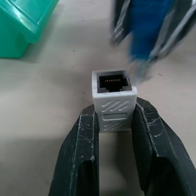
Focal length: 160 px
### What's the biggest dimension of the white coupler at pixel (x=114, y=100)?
Maybe 3.5 cm.

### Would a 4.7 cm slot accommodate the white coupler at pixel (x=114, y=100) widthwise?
yes

